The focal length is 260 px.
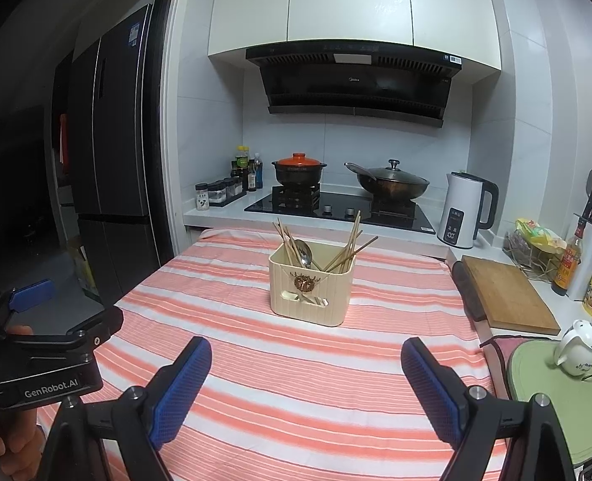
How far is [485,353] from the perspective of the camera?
36.2 cm

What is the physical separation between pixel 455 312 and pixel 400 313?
14.5 centimetres

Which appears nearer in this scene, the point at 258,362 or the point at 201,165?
the point at 258,362

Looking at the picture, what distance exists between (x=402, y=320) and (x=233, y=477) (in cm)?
44.5

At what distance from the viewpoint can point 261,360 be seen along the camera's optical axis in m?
0.412

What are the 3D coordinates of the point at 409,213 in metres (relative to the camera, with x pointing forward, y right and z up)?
(0.980, 0.462, 0.117)

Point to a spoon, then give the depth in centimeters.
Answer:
(306,252), 57.7 centimeters

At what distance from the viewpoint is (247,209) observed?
1.030 meters

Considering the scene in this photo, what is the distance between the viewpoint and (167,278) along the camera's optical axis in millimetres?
651

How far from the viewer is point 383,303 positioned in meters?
0.562

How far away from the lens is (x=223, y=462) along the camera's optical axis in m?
0.230

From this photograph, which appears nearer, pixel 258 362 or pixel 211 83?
pixel 258 362

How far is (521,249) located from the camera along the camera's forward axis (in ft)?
2.012

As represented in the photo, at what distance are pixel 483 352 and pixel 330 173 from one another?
1.164 meters

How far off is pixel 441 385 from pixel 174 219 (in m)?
1.059

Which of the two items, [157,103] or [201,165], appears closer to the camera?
[157,103]

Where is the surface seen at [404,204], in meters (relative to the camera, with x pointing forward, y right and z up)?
(0.997, 0.449, 0.159)

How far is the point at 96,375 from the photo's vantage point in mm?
95
